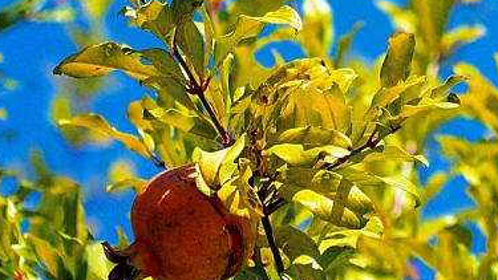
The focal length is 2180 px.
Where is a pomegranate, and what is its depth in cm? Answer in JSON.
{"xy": [181, 236], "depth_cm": 99.9}
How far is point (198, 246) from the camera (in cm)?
100.1
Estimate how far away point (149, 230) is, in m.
1.013
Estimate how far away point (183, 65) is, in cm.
96.6
